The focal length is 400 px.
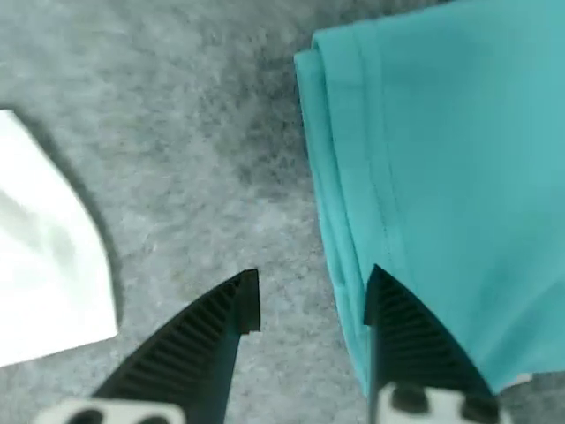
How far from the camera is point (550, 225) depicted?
149mm

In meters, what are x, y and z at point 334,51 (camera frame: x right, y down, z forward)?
(0.017, -0.051, 0.126)

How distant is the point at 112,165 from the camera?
147 millimetres

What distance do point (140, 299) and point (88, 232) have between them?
0.115ft

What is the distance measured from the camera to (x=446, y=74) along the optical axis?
0.136m

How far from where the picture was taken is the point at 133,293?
162 millimetres

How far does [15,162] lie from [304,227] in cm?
10.6

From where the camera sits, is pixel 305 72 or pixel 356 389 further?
pixel 356 389

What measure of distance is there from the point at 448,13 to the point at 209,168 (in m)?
0.095

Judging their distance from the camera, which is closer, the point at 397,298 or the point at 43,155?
the point at 397,298

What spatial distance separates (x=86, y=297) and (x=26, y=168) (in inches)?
2.04

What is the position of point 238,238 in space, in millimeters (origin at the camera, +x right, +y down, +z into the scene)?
(-17, 10, 156)

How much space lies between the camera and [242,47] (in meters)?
0.136

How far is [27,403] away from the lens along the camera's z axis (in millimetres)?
182

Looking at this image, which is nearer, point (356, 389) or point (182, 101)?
point (182, 101)

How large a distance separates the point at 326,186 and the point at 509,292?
3.26 inches

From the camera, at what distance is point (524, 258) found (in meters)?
0.153

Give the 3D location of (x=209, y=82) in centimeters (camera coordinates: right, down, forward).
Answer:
(-2.5, -4.5, 13.9)

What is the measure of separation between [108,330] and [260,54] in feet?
0.405

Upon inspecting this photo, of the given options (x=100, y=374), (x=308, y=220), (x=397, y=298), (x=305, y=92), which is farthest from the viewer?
(x=100, y=374)

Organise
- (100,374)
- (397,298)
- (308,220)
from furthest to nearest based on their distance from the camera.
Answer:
1. (100,374)
2. (308,220)
3. (397,298)

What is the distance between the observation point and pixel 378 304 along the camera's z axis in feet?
0.359

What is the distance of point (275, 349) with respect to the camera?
17.0cm
